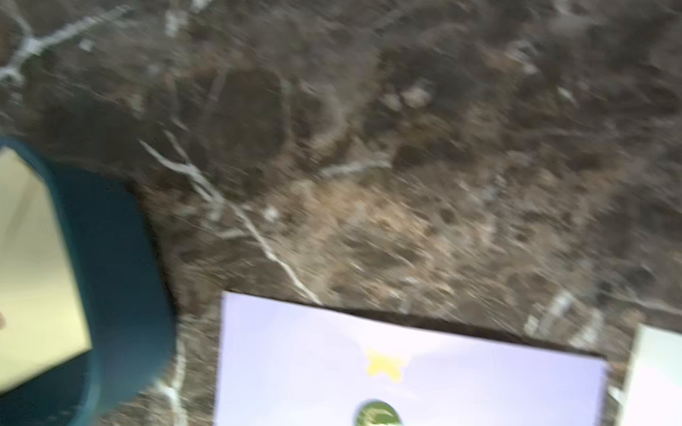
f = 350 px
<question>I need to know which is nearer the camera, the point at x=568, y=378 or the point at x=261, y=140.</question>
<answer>the point at x=568, y=378</answer>
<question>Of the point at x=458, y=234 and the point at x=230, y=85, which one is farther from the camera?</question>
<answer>the point at x=230, y=85</answer>
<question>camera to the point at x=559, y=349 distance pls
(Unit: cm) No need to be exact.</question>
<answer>16 centimetres</answer>
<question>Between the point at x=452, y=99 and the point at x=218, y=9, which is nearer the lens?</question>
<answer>the point at x=452, y=99</answer>
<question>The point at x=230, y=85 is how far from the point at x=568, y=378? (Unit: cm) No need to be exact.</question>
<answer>26 centimetres</answer>
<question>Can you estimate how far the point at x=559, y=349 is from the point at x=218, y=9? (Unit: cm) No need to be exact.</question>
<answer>28 centimetres</answer>
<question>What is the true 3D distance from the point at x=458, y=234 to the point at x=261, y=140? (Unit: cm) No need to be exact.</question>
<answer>13 centimetres</answer>
